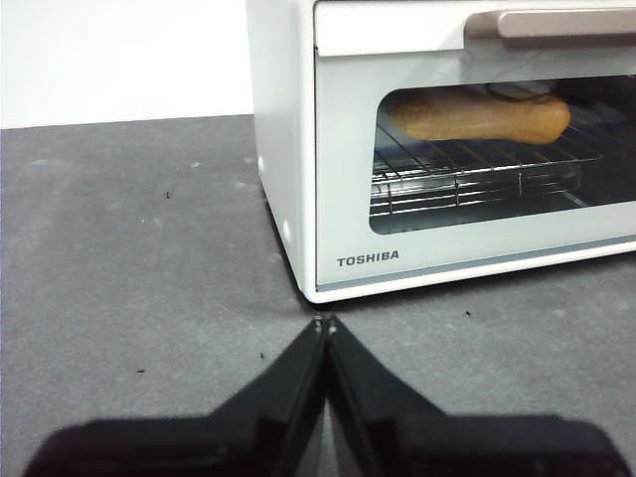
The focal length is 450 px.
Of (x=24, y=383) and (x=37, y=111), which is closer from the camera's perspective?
(x=24, y=383)

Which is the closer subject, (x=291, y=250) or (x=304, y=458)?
(x=304, y=458)

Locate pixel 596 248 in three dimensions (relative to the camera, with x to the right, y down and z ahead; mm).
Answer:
(198, 7, 331)

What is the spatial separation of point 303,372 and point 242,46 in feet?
2.189

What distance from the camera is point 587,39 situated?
0.230 meters

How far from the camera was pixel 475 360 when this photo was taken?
27.9cm

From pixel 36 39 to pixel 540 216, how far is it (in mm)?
664

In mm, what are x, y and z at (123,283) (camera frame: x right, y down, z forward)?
(-151, 33, 338)

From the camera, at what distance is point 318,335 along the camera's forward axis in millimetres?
113

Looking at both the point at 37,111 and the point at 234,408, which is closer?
the point at 234,408

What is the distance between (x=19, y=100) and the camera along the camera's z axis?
63.9 cm

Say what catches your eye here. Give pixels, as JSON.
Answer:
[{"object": "wire rack", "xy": [467, 174]}]

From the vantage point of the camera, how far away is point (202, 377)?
0.264m

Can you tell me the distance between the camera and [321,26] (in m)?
0.206

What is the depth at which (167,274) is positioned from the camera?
34.9 cm

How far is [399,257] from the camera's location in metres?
0.291

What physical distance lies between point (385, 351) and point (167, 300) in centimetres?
15.7

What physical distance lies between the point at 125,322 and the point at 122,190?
22.0 centimetres
